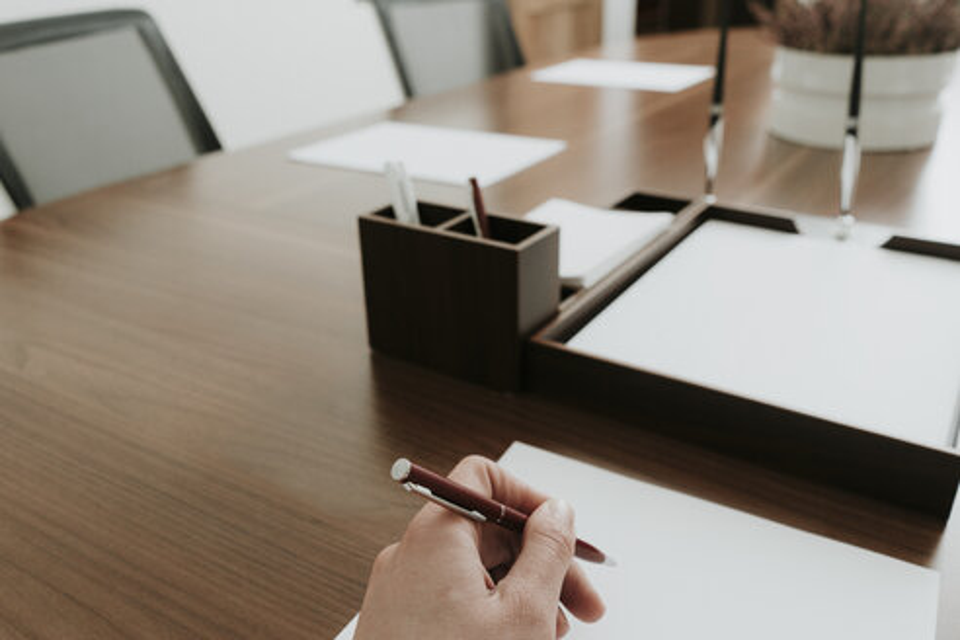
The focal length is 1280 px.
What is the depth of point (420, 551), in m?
0.679
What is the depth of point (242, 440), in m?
0.861
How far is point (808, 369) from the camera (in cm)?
88.0
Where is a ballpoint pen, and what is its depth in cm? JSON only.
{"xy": [475, 504], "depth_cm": 68.9}
